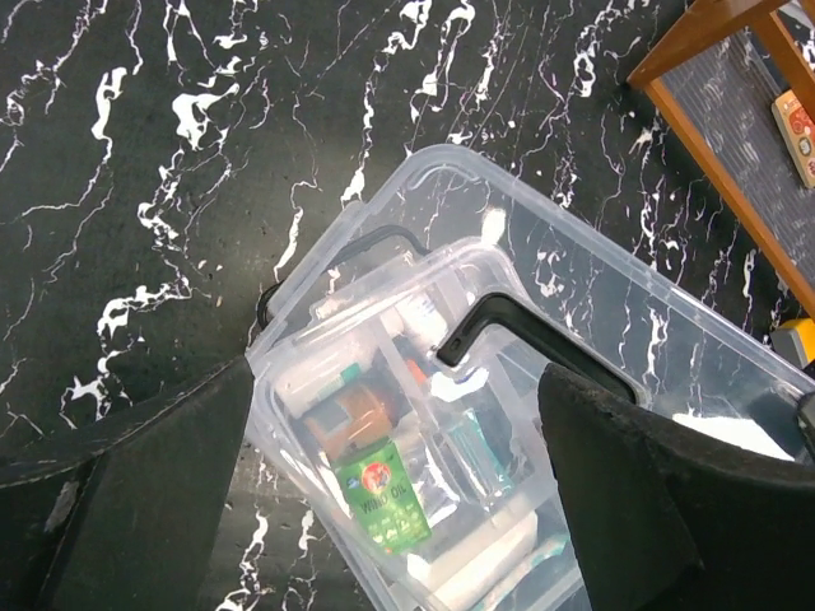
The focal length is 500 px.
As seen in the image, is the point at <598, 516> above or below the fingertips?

below

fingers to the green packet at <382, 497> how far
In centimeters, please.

13.6 centimetres

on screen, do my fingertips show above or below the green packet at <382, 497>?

above

